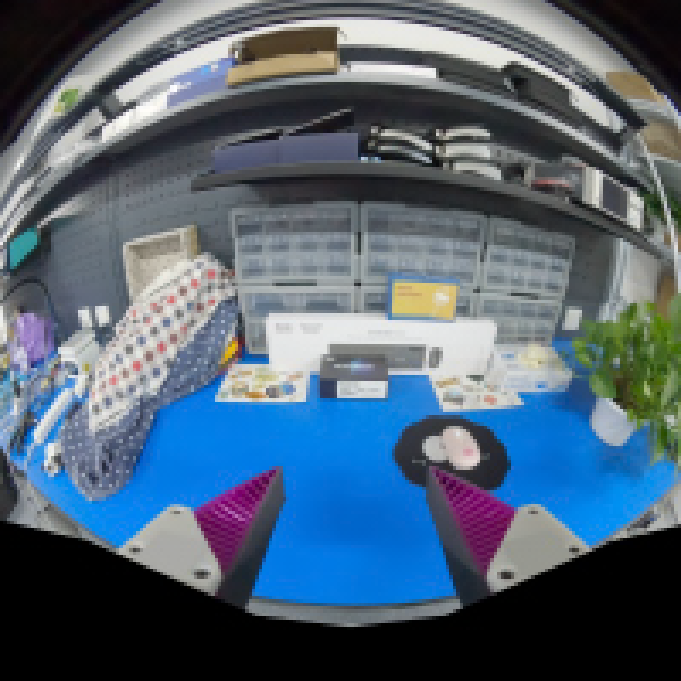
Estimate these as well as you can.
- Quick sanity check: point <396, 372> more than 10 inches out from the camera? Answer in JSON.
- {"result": true}
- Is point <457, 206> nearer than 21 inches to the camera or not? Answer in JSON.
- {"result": false}
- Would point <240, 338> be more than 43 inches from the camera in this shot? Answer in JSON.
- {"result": false}
